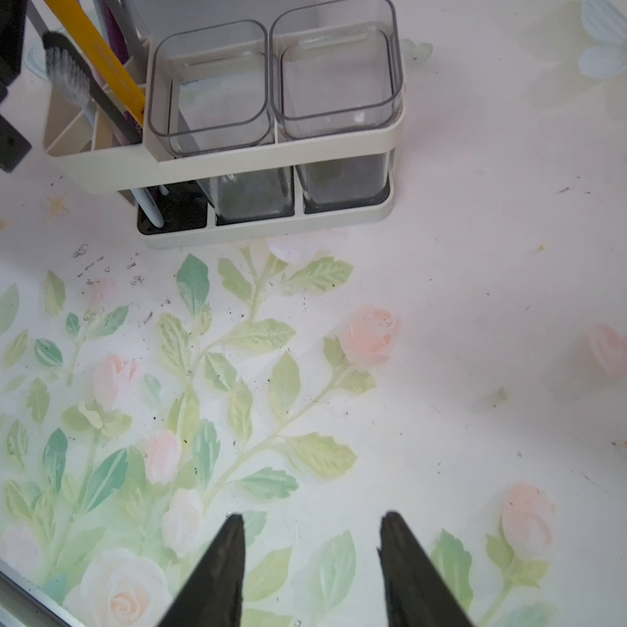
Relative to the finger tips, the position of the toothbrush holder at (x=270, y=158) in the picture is higher.
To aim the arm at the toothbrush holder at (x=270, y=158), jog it 0.029 m to the left and 0.078 m up.
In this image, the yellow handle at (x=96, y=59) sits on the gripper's left.
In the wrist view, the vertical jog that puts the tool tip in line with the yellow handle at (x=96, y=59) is 0.125 m up.
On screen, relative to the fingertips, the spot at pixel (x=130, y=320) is higher.
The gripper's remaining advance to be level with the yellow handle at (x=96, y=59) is 0.173 m.
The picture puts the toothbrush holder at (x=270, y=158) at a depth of 0.223 m.
